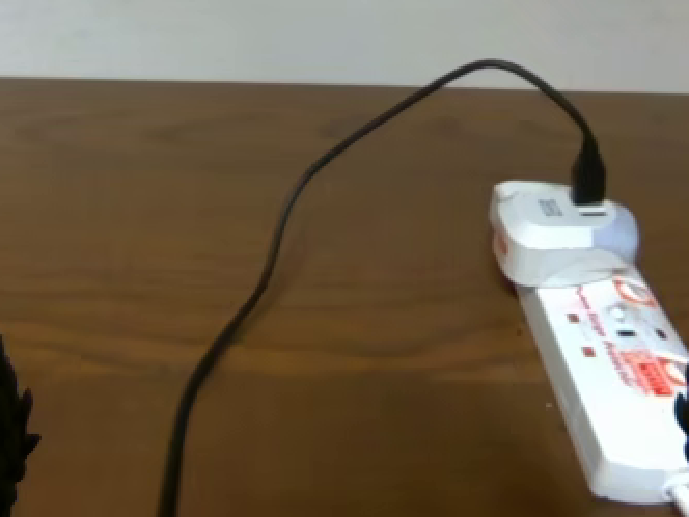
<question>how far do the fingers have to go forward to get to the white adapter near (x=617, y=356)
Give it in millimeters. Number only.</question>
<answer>168</answer>
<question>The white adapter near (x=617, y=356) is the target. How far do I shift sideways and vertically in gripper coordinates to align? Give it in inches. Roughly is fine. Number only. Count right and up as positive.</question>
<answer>+5, -5</answer>
